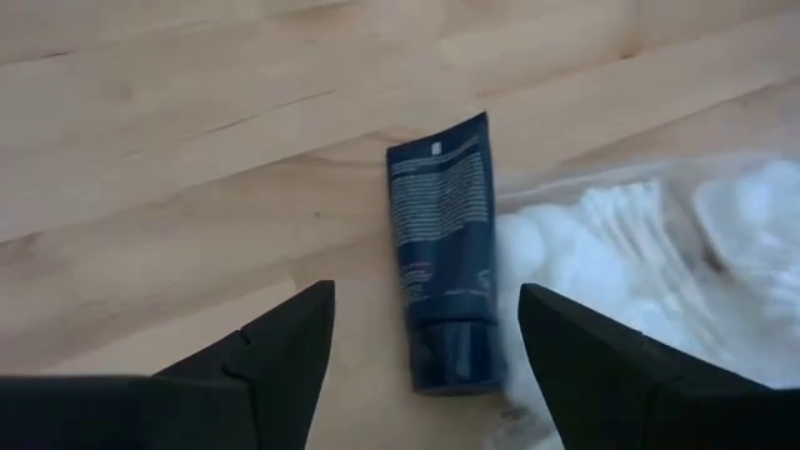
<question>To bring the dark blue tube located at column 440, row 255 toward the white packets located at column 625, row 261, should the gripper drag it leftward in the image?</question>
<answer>no</answer>
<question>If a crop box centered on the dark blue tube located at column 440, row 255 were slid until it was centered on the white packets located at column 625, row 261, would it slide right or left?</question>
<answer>right</answer>
